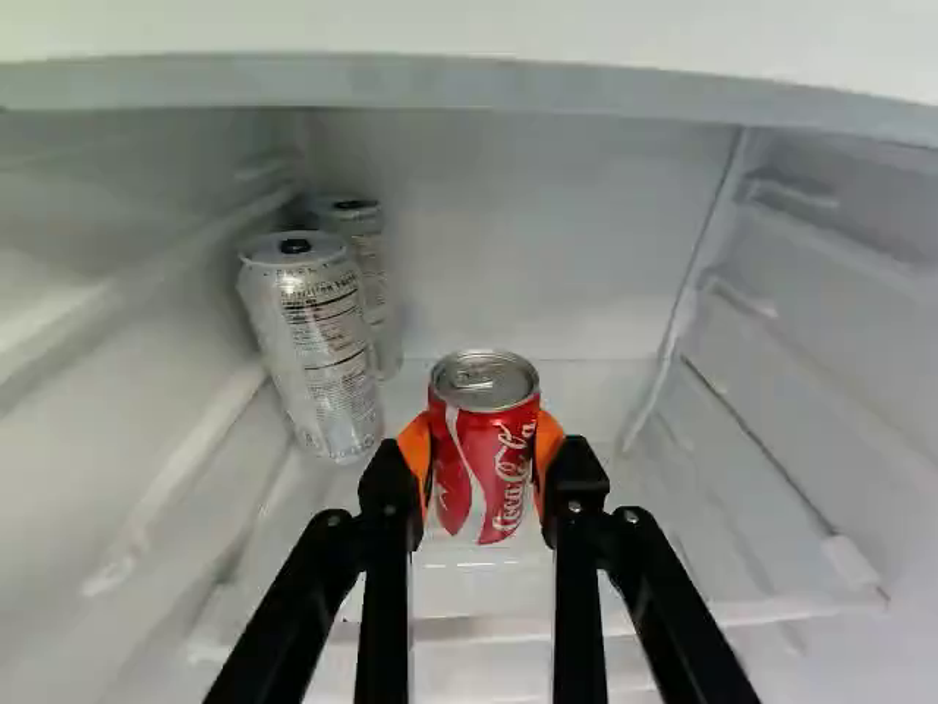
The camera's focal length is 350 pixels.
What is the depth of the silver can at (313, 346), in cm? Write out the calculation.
Physical size: about 6.1 cm
Edges: (269, 364), (367, 325)
Size in the image = sqrt((367 - 269)^2 + (364 - 325)^2) = 105 px
Distance = focal length * physical size / size in the image = 350 * 6.1 / 105 = 20.3 cm
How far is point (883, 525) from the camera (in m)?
0.20
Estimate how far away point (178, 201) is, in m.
0.16
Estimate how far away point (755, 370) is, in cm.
29.8
